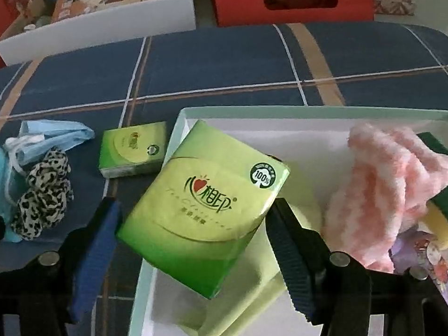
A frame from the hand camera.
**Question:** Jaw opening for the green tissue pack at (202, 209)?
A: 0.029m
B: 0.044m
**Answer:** B

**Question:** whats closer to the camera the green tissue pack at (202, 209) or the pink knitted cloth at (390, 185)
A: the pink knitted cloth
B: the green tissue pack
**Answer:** B

